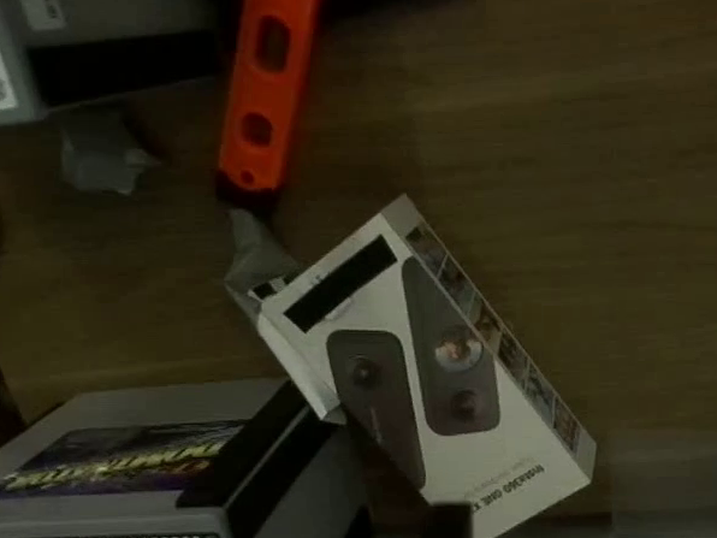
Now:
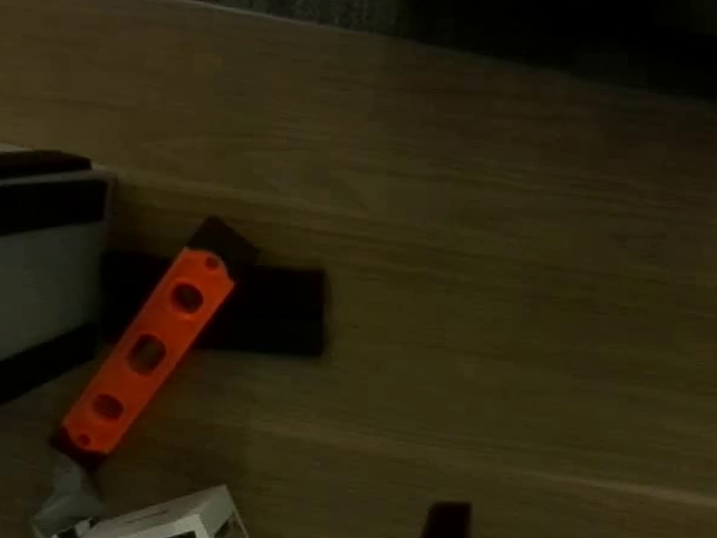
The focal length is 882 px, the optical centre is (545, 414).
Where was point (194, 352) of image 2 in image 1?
[322, 27]
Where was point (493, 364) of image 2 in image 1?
out of view
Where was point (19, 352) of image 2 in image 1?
[125, 35]
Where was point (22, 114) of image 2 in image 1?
out of view
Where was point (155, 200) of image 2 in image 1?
out of view
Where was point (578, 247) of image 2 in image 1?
out of view
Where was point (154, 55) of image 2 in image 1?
out of view
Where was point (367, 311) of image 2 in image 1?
out of view
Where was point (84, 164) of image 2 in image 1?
out of view
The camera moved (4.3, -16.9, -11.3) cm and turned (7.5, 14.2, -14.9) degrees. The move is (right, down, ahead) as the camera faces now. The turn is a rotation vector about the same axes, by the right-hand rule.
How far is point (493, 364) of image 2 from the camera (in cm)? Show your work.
Same point in image 1: out of view, so can't triangulate
Estimated depth ≈ 66.8 cm
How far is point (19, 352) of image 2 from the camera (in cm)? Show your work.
Same point in image 1: (125, 35)
Lens distortion: small
Without the rotation = (125, 35) rotated by (-7.5, -14.2, 14.9) degrees = (-31, -11)
Disparity in y = -11 − 352 = -363 px
Pixels from centre = -11 − 414 = -425 px
Depth = (focal length × move down − pixels from centre × move ahead) ÷ disparity = (882 × (-16.9) − (-425) × (-11.3)) ÷ (-363) = (-14905.8 − 4802.5) ÷ (-363) = -19708.3 ÷ (-363) = 54.3 cm
